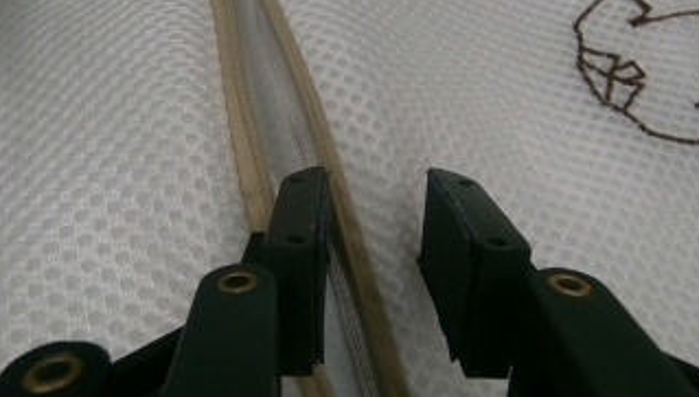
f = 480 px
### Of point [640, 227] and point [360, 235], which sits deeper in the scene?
Point [640, 227] sits farther back.

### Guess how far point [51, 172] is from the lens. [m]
0.095 m from the camera.

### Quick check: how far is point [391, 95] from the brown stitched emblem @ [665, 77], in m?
That's roughly 0.081 m.

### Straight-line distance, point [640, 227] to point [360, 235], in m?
They're about 0.074 m apart.

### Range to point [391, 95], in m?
About 0.125 m from the camera.

